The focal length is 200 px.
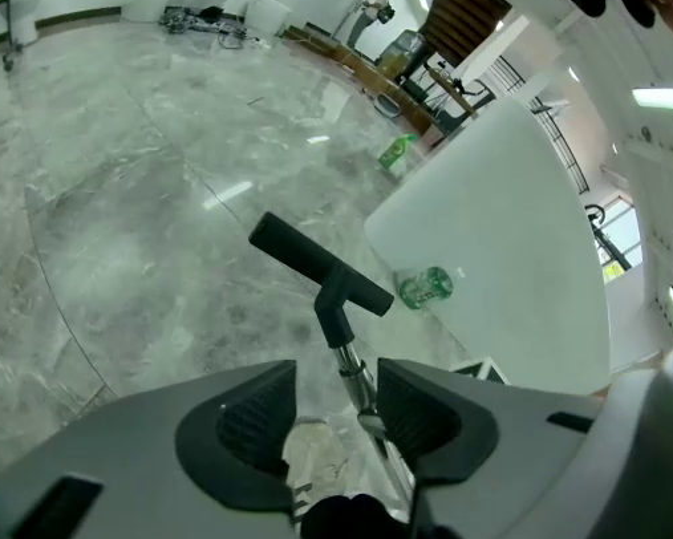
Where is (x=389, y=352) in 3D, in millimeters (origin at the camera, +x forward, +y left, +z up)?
(510, -141, -224)

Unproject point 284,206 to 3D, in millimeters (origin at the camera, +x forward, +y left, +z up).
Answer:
(529, 143, 173)

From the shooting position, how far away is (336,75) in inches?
72.42

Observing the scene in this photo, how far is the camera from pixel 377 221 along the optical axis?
0.636m

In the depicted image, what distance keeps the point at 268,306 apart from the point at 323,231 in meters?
0.272

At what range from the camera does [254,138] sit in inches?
22.90

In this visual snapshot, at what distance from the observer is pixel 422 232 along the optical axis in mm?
551

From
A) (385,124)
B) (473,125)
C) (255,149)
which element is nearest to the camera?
(473,125)

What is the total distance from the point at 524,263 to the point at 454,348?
412mm

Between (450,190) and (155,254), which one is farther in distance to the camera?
(450,190)

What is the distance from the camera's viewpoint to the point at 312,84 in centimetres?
118.8

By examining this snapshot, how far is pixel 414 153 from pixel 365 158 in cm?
113.4

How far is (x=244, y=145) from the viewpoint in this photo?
0.547m

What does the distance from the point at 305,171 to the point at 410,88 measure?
13.333 feet

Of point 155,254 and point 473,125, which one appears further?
point 473,125

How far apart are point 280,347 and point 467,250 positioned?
0.535 m

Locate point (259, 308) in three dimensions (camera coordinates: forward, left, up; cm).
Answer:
(38.2, 15.2, -7.8)

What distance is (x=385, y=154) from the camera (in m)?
1.028

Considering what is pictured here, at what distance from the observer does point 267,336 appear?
36.8cm

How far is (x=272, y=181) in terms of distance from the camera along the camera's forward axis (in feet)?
1.790

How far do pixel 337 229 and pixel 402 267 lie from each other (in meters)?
0.248

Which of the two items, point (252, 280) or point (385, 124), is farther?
point (385, 124)

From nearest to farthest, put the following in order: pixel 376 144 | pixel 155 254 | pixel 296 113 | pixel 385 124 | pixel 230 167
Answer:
pixel 155 254 → pixel 230 167 → pixel 296 113 → pixel 376 144 → pixel 385 124
